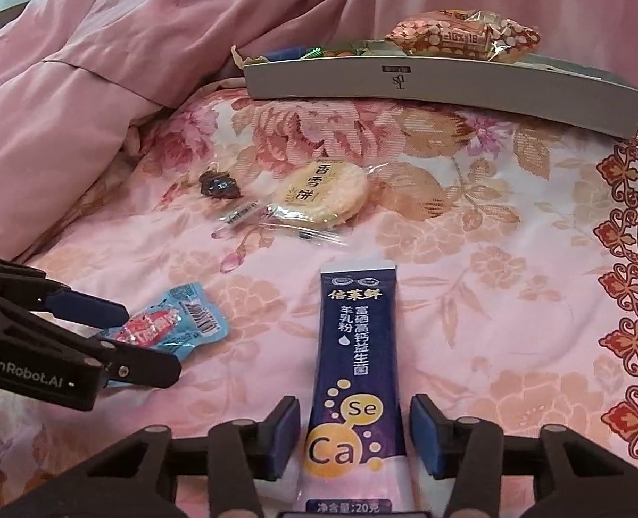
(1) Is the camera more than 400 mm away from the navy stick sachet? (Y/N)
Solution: N.
